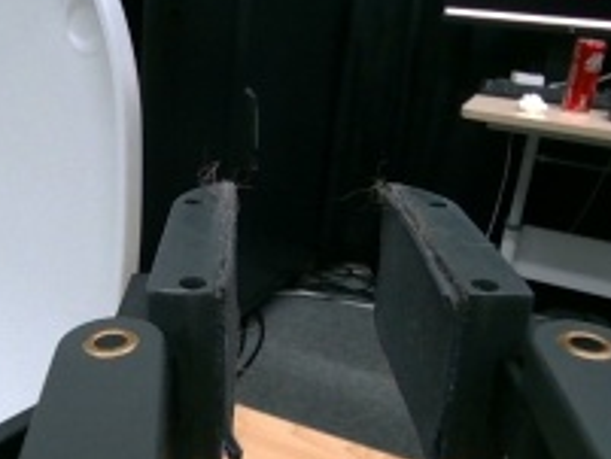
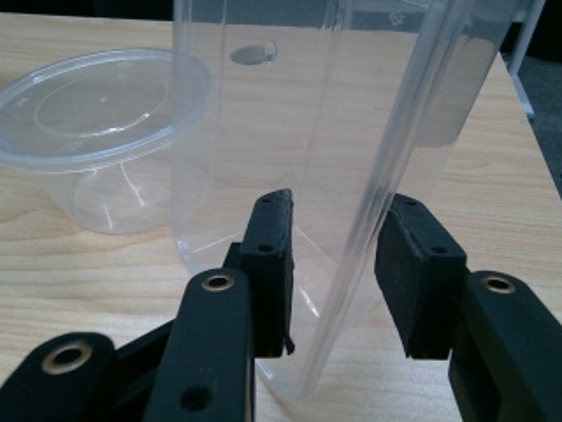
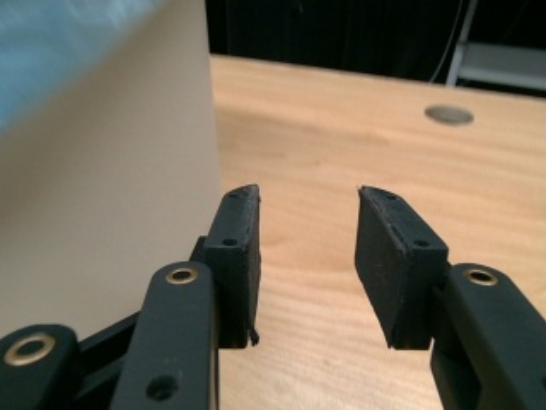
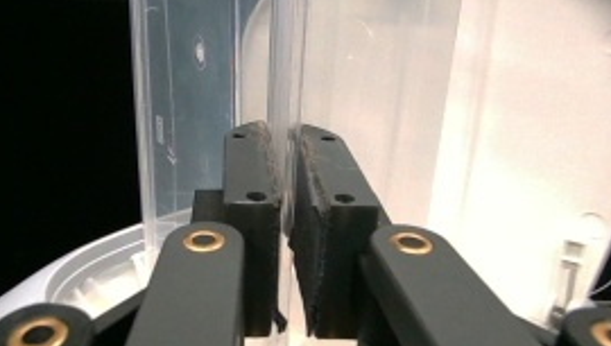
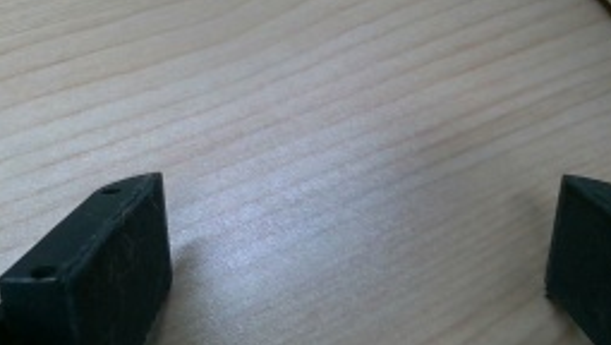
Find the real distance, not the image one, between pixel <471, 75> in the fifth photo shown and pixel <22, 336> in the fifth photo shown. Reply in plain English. About 0.4 feet apart.
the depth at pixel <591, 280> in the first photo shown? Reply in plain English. Around 5.7 feet.
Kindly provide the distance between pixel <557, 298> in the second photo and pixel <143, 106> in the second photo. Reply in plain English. roughly 0.8 feet
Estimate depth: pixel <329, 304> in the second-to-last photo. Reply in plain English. Around 0.3 feet.
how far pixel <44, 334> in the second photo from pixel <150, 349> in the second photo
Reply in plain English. 0.5 feet
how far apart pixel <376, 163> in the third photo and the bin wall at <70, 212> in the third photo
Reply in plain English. Straight line: 0.8 feet.
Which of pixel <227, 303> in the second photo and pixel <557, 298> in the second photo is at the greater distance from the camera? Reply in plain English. That's pixel <557, 298> in the second photo.
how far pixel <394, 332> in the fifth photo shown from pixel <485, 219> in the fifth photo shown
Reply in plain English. I get 0.1 feet.
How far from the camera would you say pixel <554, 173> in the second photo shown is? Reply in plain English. I'd estimate 3.9 feet.
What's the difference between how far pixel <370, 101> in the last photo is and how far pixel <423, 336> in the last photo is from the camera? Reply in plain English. 0.1 feet farther.
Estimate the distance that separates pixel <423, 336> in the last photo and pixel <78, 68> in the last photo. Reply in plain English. The distance is about 0.3 feet.
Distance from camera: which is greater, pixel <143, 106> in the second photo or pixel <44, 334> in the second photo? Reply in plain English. Farther: pixel <143, 106> in the second photo
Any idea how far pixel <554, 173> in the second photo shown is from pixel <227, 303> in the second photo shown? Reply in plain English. Around 4.7 feet.
